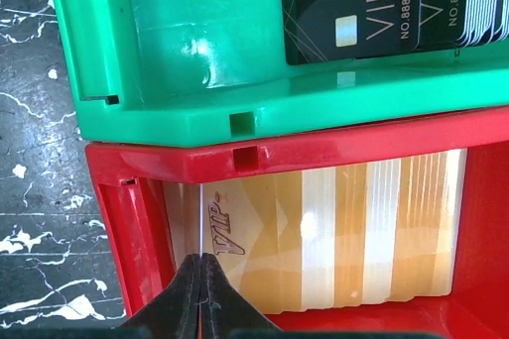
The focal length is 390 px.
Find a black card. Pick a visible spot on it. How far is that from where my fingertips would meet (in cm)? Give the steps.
Where the fingertips would meet: at (201, 264), depth ≈ 14.9 cm
Black card: at (344, 15), depth ≈ 15.5 cm
Ahead = object depth − fingertip depth = 15.5 − 14.9 = 0.6 cm
Right of the fingertips ≈ 5.8 cm
Down from the fingertips ≈ -9.9 cm
Total distance = √(ahead² + right² + down²) = √(0.6² + 5.8² + (-9.9)²) = 11.5 cm
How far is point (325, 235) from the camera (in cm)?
18.6
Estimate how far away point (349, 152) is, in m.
0.112
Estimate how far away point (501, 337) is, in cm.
17.6
